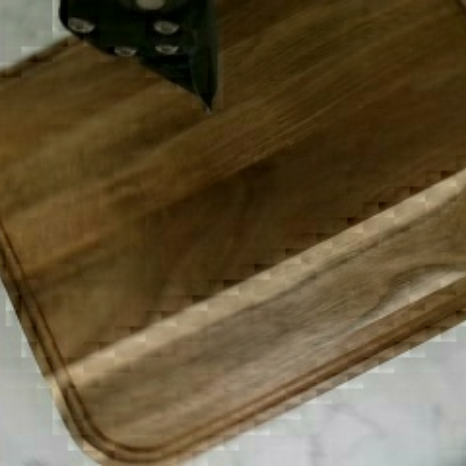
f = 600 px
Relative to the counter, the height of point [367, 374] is 0 in.
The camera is 17 in above the counter.
